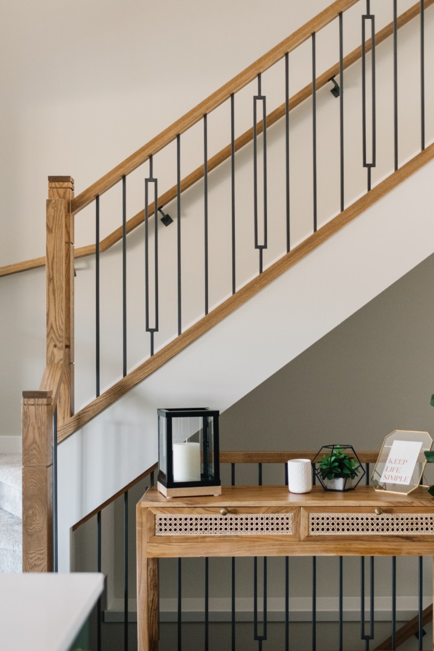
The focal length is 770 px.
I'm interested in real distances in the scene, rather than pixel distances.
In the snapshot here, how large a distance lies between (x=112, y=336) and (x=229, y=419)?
856 mm

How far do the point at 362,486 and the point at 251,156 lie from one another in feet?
6.66

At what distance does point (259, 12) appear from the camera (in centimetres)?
433

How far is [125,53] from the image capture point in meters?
4.32

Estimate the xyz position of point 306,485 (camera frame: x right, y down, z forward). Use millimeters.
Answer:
(349, 624, 2966)

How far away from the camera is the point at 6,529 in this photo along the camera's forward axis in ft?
9.93

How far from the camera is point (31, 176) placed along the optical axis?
169 inches

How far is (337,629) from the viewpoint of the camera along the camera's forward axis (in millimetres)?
4522

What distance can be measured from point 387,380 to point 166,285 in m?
1.42

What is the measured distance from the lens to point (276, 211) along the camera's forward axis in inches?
168

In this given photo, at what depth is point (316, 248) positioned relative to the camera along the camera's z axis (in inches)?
124

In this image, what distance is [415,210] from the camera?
316cm

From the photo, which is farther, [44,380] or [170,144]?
[170,144]

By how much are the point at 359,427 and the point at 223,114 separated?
195cm

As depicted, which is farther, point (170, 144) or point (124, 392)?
point (170, 144)

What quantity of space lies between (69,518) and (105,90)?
239 centimetres

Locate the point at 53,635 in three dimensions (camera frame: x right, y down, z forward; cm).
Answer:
(-25, 48, 119)

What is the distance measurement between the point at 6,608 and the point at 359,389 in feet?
11.2

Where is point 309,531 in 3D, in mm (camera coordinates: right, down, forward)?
(344, 768, 2826)

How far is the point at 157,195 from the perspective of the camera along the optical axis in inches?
155

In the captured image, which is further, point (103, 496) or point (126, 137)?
point (126, 137)
